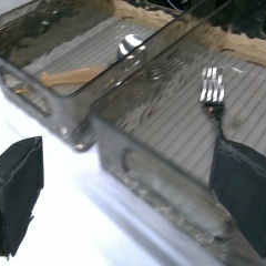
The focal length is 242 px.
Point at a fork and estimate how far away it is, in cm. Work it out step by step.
Pixel: (212, 91)
Edge pixels: (202, 103), (223, 102)
Size in pixels = sqrt((223 - 202)**2 + (103 - 102)**2) = 21 px
Actual size ~ 2.3 cm
Distance = focal length * actual size / size in pixels = 242 * 2.3 / 21 = 26.5 cm
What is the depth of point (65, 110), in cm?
20.0
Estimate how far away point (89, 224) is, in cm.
19.5
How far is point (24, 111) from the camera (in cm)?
28.4
